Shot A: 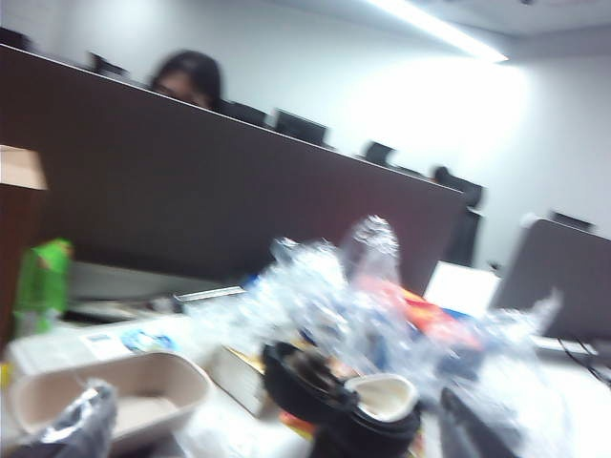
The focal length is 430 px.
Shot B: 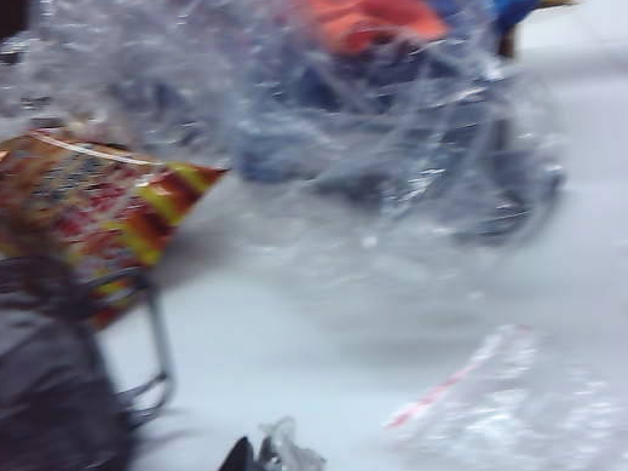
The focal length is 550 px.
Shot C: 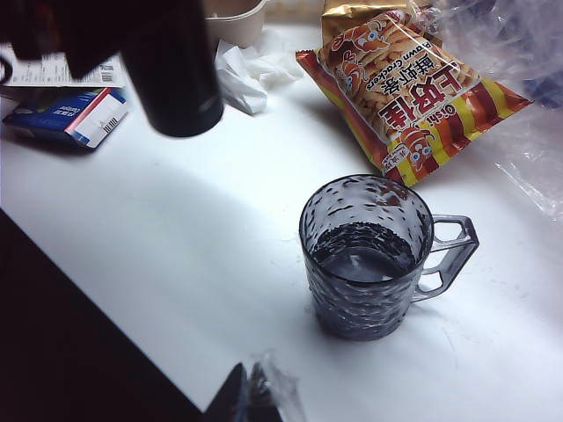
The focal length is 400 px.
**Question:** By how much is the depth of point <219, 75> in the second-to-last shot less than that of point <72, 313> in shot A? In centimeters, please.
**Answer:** 23.5

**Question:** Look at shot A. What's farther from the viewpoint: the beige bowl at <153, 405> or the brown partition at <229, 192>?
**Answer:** brown partition

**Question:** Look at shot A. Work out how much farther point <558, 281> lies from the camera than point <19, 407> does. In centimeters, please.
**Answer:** 76.0

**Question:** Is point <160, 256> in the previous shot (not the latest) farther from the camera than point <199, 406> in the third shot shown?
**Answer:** yes

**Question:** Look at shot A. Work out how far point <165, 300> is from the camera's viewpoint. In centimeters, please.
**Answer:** 69.2

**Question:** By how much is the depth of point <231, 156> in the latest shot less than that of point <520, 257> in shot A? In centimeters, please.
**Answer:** 65.8

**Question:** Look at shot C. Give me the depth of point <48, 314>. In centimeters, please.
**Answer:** 32.9

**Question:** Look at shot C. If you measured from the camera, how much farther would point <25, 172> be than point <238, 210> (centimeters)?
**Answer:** 6.5

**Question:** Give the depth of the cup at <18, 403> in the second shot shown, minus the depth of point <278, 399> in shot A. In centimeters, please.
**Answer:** -4.3

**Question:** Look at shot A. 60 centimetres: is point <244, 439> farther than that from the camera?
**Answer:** no

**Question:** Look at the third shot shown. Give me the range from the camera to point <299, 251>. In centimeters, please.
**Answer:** 33.6

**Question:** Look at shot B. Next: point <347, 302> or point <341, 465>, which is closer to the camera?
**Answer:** point <341, 465>

